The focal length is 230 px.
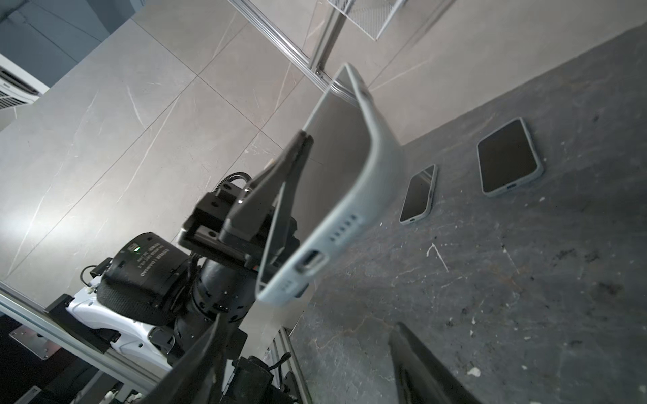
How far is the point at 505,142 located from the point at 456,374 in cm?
35.1

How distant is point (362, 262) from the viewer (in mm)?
557

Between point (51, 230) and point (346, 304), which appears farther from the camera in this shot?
point (51, 230)

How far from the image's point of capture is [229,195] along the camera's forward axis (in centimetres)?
18.9

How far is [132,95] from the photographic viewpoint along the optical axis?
0.682 meters

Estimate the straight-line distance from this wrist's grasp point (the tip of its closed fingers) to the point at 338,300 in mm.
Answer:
485

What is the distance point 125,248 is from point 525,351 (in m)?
0.376

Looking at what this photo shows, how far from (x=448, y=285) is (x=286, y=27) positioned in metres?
0.842

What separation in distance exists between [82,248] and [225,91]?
23.33 inches

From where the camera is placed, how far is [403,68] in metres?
0.624

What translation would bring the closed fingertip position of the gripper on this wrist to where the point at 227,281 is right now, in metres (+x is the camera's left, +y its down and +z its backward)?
(0.062, 0.006, -0.078)

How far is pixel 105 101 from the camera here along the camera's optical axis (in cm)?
66.2

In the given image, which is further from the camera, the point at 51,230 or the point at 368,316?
the point at 51,230

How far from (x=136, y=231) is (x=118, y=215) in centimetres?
6.5

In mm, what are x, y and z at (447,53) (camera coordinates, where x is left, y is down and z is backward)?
(-324, -329, -530)

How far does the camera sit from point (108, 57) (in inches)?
26.56

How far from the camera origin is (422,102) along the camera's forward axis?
0.669 meters

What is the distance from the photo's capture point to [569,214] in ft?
0.829

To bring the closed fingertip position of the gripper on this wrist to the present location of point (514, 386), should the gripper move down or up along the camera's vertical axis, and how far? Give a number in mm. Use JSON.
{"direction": "down", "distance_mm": 106}

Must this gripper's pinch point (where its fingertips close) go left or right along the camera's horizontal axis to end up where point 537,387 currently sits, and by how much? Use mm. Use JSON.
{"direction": "right", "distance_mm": 197}

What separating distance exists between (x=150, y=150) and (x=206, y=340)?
0.771 m

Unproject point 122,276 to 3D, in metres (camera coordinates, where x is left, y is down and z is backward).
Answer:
(0.152, 0.057, -0.185)

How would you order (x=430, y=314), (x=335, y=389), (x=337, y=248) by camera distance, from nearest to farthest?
(x=337, y=248)
(x=430, y=314)
(x=335, y=389)

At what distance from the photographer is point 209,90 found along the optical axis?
2.426 feet

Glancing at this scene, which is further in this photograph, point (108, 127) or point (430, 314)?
point (108, 127)

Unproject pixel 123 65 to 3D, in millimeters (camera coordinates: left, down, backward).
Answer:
(559, -390, -683)

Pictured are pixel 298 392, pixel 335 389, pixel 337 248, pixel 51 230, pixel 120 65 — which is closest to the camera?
pixel 337 248
